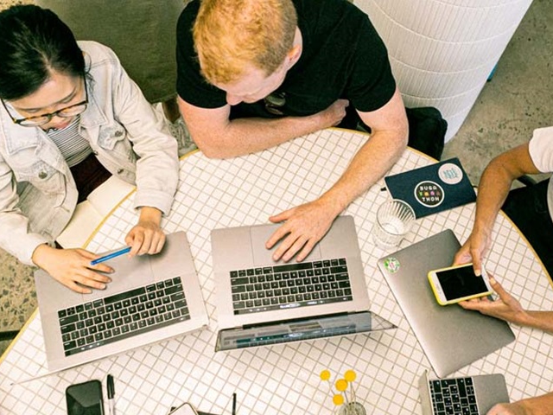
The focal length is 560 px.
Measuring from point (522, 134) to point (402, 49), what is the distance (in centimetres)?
99

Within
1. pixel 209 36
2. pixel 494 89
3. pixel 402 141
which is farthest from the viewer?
pixel 494 89

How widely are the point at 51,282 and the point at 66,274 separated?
0.05 m

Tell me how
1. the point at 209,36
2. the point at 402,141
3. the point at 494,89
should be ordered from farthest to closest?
the point at 494,89
the point at 402,141
the point at 209,36

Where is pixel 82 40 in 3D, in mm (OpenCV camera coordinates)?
(-536, -463, 1574)

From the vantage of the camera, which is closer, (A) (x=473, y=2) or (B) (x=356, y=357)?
(B) (x=356, y=357)

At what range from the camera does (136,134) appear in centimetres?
161

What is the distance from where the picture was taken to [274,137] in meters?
1.54

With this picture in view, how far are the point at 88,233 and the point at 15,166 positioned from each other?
0.91 feet

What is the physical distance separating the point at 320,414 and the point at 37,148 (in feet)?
3.23

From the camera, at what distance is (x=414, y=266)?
4.59ft

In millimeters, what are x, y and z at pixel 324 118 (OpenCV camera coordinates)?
(138, -254, 1590)

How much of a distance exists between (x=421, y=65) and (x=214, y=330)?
115 cm

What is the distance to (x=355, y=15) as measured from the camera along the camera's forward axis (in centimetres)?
141

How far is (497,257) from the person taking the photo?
4.69 ft

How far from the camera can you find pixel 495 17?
1.62m

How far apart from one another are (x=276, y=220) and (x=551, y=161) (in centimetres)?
75

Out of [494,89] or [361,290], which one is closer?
[361,290]

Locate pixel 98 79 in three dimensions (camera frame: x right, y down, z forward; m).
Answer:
(-0.46, -0.33, 1.49)

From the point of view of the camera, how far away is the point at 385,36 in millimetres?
1885

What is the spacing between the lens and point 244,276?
1365mm

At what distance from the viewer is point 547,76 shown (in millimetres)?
2662
